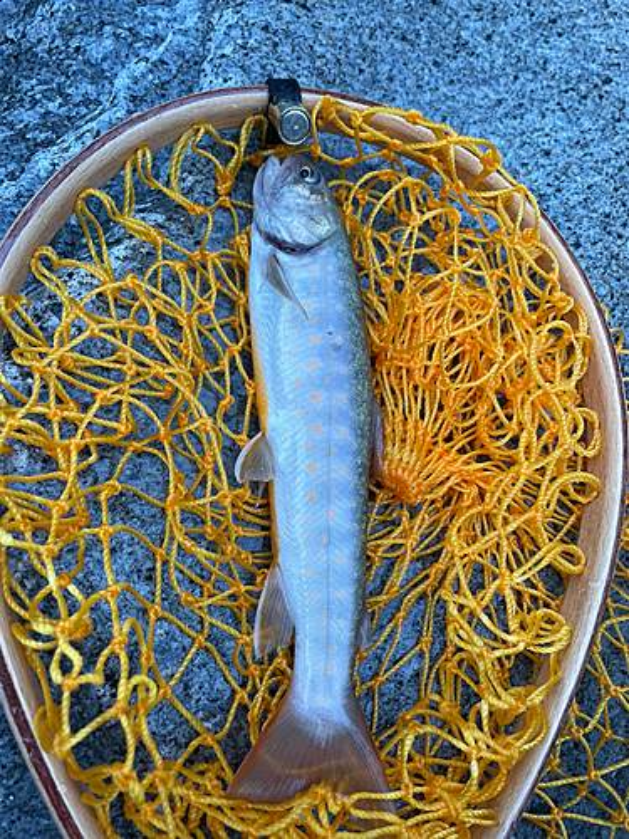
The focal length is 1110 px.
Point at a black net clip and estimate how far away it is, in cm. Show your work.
Position in the image: (287, 113)
Opposite edges: (280, 79), (292, 145)
Apparent span = sqrt((292 - 280)^2 + (145 - 79)^2) = 67 px
Actual span: about 2.6 cm
Depth = focal length * actual span / apparent span = 1110 * 2.6 / 67 = 43.1 cm
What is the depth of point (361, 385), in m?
0.448
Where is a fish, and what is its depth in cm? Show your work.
Position in the image: (309, 487)
Opposite edges: (299, 155), (319, 779)
Apparent span = sqrt((319 - 299)^2 + (779 - 155)^2) = 624 px
Actual span: about 24.8 cm
Depth = focal length * actual span / apparent span = 1110 * 24.8 / 624 = 44.1 cm
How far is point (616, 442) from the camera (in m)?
0.457
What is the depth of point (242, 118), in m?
0.457
